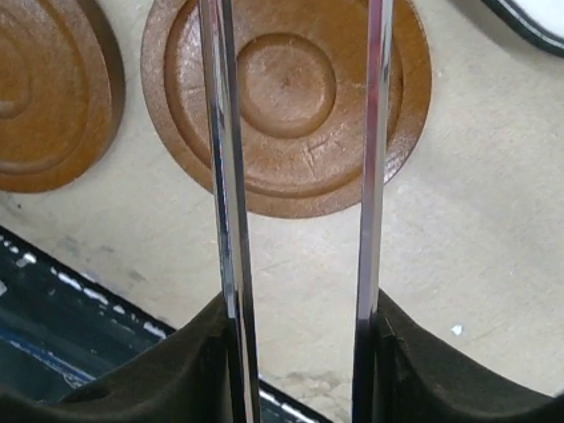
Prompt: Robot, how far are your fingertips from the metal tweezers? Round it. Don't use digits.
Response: three centimetres

